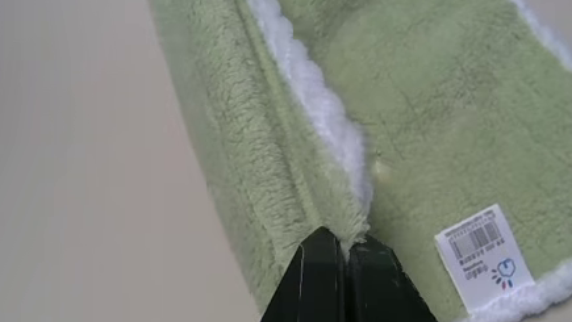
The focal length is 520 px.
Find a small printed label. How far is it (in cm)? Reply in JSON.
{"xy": [485, 256], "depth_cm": 17.3}
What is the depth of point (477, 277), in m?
0.17
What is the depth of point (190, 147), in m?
0.20
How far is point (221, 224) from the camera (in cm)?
19.2
